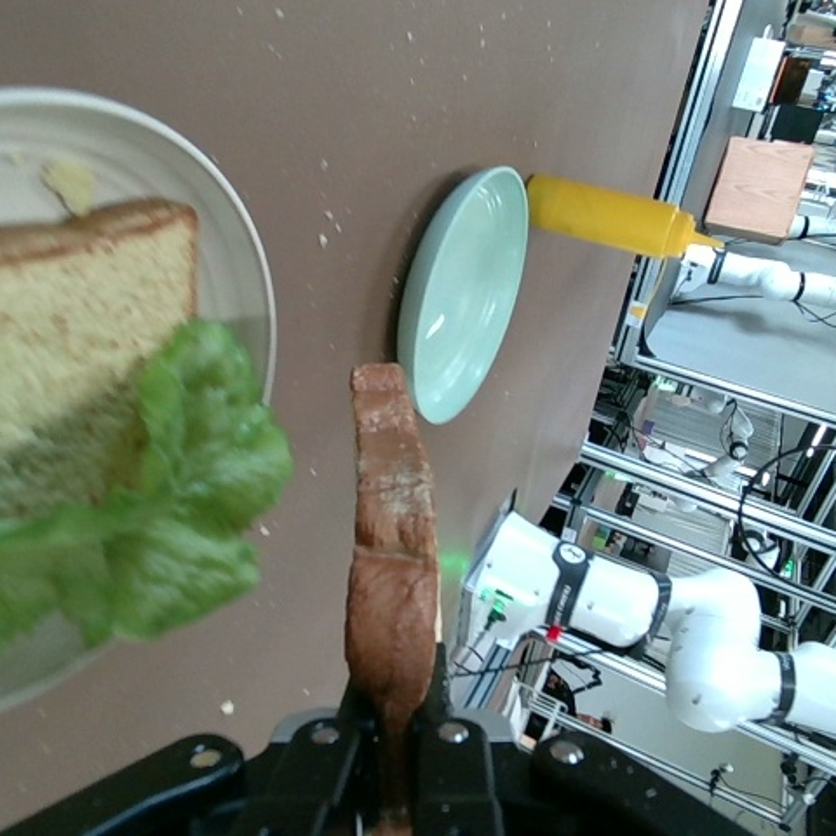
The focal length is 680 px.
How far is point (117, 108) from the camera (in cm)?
19.9
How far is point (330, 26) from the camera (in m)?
0.30
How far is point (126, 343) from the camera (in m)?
0.23
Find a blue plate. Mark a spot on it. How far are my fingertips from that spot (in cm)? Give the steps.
Where the fingertips would meet: pixel (402, 680), depth ~ 16.4 cm
Blue plate: pixel (467, 265), depth ~ 52.5 cm
Forward = object depth - fingertip depth = 52.5 - 16.4 = 36.1 cm
Right of the fingertips ~ 2.8 cm
Down from the fingertips ~ -18.7 cm
Distance = sqrt(forward**2 + right**2 + down**2) = sqrt(36.1**2 + 2.8**2 + (-18.7)**2) = 40.8 cm
